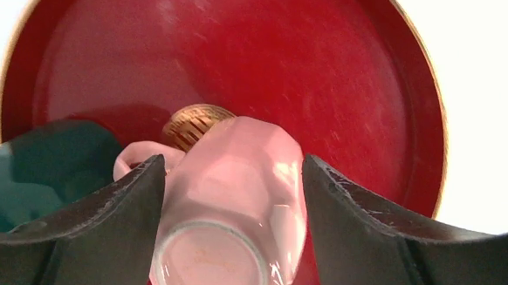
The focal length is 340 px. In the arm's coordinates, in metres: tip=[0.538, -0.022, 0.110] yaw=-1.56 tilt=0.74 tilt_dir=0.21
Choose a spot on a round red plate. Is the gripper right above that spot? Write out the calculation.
Round red plate: pixel (242, 15)
Going straight down, the gripper lands at: (236, 161)
Gap right in the image ≈ -0.010 m
Gap up in the image ≈ 0.076 m
Image right, in the arm's axes = (cos(yaw), sin(yaw)) = (cos(-1.56), sin(-1.56)) = (0.011, -1.000)
Image up, in the arm's axes = (-sin(yaw), cos(yaw)) = (1.000, 0.011)
Move = gap right * image right + gap up * image up = -0.010 * (0.011, -1.000) + 0.076 * (1.000, 0.011) = (0.076, 0.011) m
Goal = tip + move = (0.538, -0.022) + (0.076, 0.011) = (0.614, -0.011) m
Distance to move = sqrt(0.076^2 + 0.011^2) = 0.077 m
Lined up (within 0.02 m)? 0.077 >= 0.02, so no
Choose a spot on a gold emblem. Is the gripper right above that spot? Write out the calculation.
Gold emblem: pixel (189, 122)
Going straight down, the gripper lands at: (236, 161)
Gap right in the image ≈ -0.050 m
Gap up in the image ≈ 0.004 m
Image right, in the arm's axes = (cos(yaw), sin(yaw)) = (cos(-1.56), sin(-1.56)) = (0.011, -1.000)
Image up, in the arm's axes = (-sin(yaw), cos(yaw)) = (1.000, 0.011)
Move = gap right * image right + gap up * image up = -0.050 * (0.011, -1.000) + 0.004 * (1.000, 0.011) = (0.003, 0.050) m
Goal = tip + move = (0.538, -0.022) + (0.003, 0.050) = (0.541, 0.028) m
Distance to move = sqrt(0.003^2 + 0.050^2) = 0.050 m
Lined up (within 0.02 m)? 0.050 >= 0.02, so no
